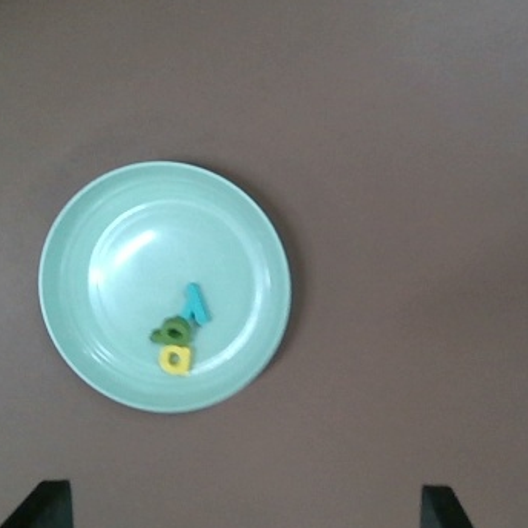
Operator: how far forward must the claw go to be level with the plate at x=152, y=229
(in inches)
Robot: About 12.7 in.
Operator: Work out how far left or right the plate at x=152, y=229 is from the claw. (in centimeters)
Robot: 9.7 cm to the left.
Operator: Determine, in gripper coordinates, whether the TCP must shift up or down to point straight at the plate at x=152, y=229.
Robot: Up.
